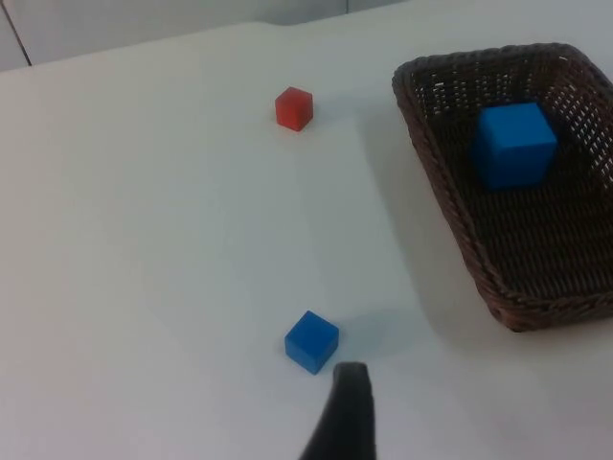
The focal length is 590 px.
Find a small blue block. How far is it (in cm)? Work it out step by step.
Location: (311, 340)
Opposite edges: (296, 362), (326, 321)
Span in the image = √((326 - 296)² + (362 - 321)²) = 51 px
Actual span ≈ 3.7 cm
Distance from the camera = focal length · actual span / span in the image = 590 · 3.7 / 51 = 42.8 cm
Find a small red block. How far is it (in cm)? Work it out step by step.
Location: (294, 103)
Opposite edges: (294, 87), (294, 129)
Span in the image = 129 - 87 = 42 px
Actual span ≈ 4.2 cm
Distance from the camera = focal length · actual span / span in the image = 590 · 4.2 / 42 = 59.0 cm
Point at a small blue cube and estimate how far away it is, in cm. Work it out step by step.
Location: (515, 143)
Opposite edges: (472, 150), (556, 141)
Span in the image = √((556 - 472)² + (150 - 141)²) = 84 px
Actual span ≈ 7.4 cm
Distance from the camera = focal length · actual span / span in the image = 590 · 7.4 / 84 = 52.0 cm
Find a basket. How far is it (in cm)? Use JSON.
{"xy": [537, 243], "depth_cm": 48.3}
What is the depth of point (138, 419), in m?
0.409
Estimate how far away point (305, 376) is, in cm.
42.7
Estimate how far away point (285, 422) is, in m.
0.405
